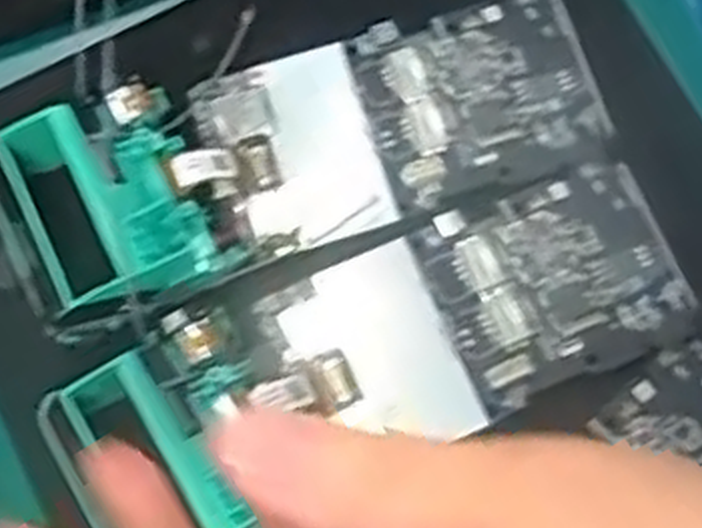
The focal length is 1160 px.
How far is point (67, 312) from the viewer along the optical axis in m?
0.349

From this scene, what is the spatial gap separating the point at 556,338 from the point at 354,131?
9.7 cm

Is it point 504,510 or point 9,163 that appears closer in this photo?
point 504,510

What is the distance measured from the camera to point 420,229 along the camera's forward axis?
381mm

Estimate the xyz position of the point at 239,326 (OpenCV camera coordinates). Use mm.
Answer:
(-35, 20, 371)

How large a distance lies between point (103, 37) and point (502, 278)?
16.6cm

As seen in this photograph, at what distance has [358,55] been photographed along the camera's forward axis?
0.398 metres

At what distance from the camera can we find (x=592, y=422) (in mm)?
361

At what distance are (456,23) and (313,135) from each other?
0.209 feet

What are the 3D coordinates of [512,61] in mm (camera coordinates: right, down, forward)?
(55, -69, 395)

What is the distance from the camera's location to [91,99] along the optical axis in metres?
0.379

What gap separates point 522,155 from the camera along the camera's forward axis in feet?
1.268

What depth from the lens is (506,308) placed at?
373mm

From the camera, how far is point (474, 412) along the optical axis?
1.192 ft

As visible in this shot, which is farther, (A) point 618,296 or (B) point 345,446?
(A) point 618,296

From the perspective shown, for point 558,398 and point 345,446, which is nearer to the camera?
point 345,446

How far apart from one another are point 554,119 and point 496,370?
0.290 ft

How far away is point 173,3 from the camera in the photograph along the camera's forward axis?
41.9 centimetres

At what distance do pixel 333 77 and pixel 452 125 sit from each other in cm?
4.4

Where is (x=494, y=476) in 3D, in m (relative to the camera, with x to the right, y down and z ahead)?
(0.024, 0.035, 0.191)
